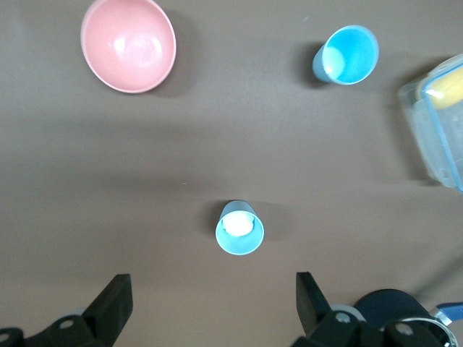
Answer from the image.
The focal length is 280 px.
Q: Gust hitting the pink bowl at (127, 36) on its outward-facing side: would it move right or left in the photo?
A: right
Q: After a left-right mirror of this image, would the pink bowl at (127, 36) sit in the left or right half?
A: right
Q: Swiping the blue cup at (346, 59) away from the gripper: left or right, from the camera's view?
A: right
